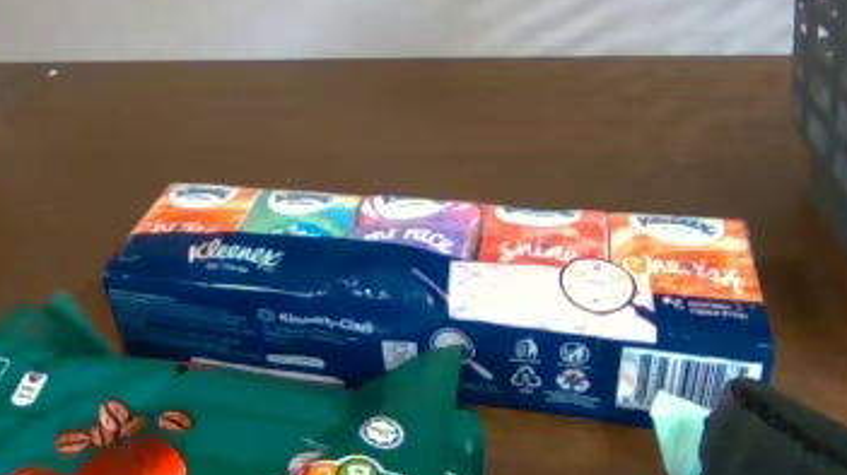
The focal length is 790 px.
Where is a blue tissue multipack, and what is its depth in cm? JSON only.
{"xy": [594, 305], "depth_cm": 28.6}
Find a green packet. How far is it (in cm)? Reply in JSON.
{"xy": [126, 471], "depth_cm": 22.8}
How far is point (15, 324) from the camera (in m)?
0.303
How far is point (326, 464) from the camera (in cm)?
21.5
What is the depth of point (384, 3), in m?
0.626
